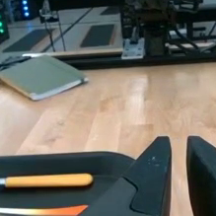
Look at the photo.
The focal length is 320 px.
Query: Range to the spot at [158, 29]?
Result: 71.8 cm
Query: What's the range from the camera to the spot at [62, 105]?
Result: 59.7 cm
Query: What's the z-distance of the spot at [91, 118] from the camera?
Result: 53.3 cm
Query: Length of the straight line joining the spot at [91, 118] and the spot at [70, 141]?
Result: 6.9 cm
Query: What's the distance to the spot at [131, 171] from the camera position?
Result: 8.0 cm
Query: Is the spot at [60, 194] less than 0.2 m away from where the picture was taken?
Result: no
